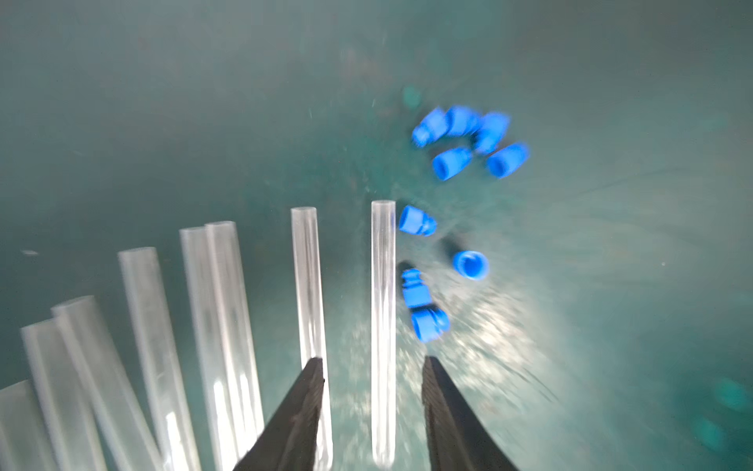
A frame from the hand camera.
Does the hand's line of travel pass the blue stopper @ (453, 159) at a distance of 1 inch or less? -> no
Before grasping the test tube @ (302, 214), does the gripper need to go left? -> yes
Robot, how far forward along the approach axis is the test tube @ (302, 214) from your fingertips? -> 4 inches
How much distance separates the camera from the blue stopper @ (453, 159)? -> 6 inches
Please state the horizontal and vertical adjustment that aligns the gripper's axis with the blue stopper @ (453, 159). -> right: 2 inches / up: 2 inches
